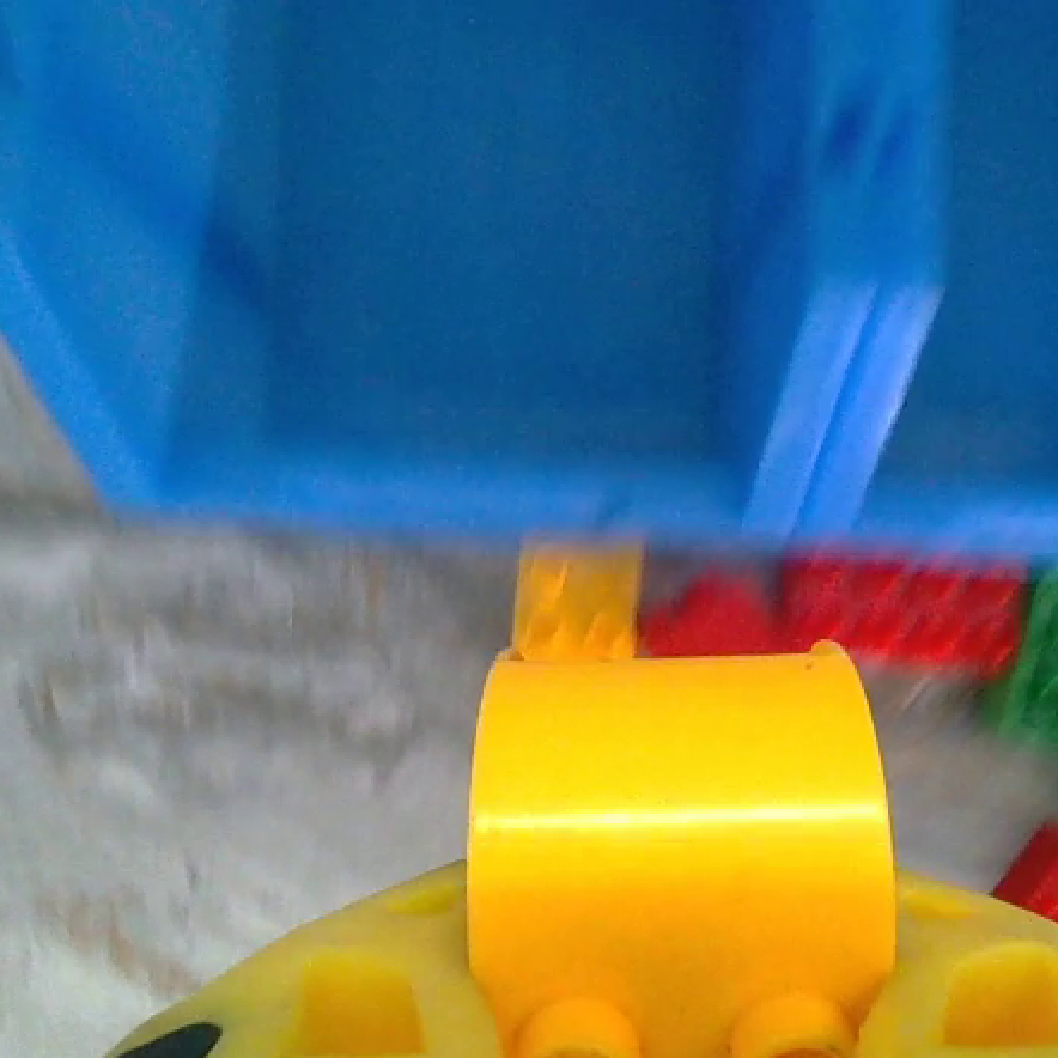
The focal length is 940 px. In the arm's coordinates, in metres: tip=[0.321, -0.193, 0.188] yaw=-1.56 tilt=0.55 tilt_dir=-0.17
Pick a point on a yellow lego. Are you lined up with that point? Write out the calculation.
Yellow lego: pixel (673, 817)
Spot straight below the gripper: (608, 759)
Offset right in the picture ~ -0.003 m
Offset up in the picture ~ 0.015 m (measured parallel to the ground, though from here the point appears below the landing spot)
Picture right, in the arm's axes = (cos(yaw), sin(yaw)) = (cos(-1.56), sin(-1.56)) = (0.011, -1.000)
Picture up, in the arm's axes = (-sin(yaw), cos(yaw)) = (1.000, 0.011)
Move = offset right * picture right + offset up * picture up = -0.003 * (0.011, -1.000) + 0.015 * (1.000, 0.011) = (0.015, 0.003) m
New position = tip + move = (0.321, -0.193) + (0.015, 0.003) = (0.336, -0.190) m
Distance to move = sqrt(0.015**2 + 0.003**2) = 0.015 m
Lined up (within 0.02 m)? 0.015 < 0.02, so yes
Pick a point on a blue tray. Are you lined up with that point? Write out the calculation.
Blue tray: pixel (460, 288)
Spot straight below the gripper: (608, 759)
Offset right in the picture ~ -0.043 m
Offset up in the picture ~ 0.132 m
Picture right, in the arm's axes = (cos(yaw), sin(yaw)) = (cos(-1.56), sin(-1.56)) = (0.011, -1.000)
Picture up, in the arm's axes = (-sin(yaw), cos(yaw)) = (1.000, 0.011)
Move = offset right * picture right + offset up * picture up = -0.043 * (0.011, -1.000) + 0.132 * (1.000, 0.011) = (0.132, 0.044) m
New position = tip + move = (0.321, -0.193) + (0.132, 0.044) = (0.453, -0.149) m
Distance to move = sqrt(0.132**2 + 0.044**2) = 0.139 m
Lined up (within 0.02 m)? 0.139 >= 0.02, so no
